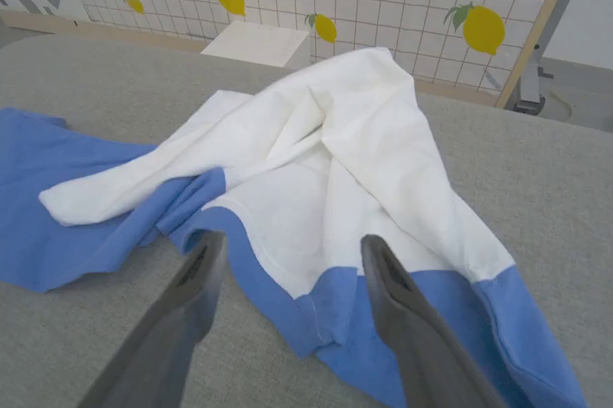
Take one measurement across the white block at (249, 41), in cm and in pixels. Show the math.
Real size: about 24.0 cm
Opposite edges: (216, 37), (310, 51)
Apparent size = sqrt((310 - 216)^2 + (51 - 37)^2) = 95 px
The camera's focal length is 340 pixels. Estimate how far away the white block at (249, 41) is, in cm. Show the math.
Distance from the camera = focal length * real size / apparent size = 340 * 24.0 / 95 = 85.9 cm
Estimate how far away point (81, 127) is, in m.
0.32
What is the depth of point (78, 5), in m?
1.10
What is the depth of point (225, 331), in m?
0.19
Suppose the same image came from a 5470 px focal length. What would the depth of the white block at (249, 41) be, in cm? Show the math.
Distance from the camera = focal length * real size / apparent size = 5470 * 24.0 / 95 = 1381.9 cm
